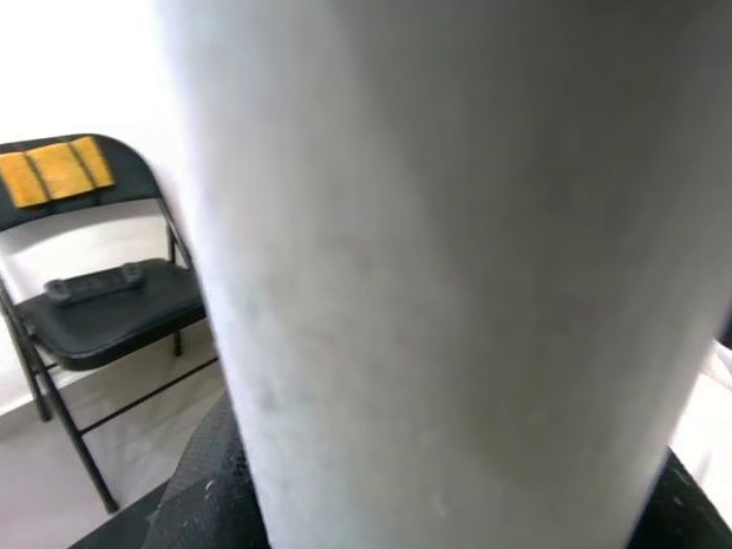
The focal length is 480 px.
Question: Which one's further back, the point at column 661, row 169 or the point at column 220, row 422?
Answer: That's the point at column 220, row 422.

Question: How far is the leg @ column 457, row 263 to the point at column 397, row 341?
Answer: Straight line: 0.4 in.

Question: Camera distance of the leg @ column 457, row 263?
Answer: 1.9 in, roughly.

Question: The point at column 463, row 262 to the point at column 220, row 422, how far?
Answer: approx 1.8 in

